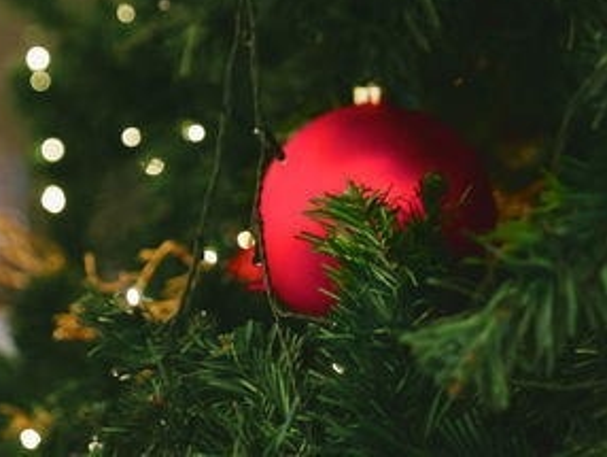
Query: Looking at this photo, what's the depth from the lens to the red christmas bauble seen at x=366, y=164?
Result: 46.3 cm
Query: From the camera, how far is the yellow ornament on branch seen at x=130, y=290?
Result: 50.9 cm
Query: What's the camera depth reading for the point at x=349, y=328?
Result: 43.1 cm
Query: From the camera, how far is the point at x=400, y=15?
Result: 50.4 cm
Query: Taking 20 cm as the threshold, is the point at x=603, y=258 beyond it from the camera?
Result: yes
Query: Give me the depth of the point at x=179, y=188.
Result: 63.2 cm
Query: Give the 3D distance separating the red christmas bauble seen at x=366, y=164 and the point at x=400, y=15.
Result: 7.0 cm
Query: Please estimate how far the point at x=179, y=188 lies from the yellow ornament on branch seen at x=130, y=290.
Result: 12.9 cm
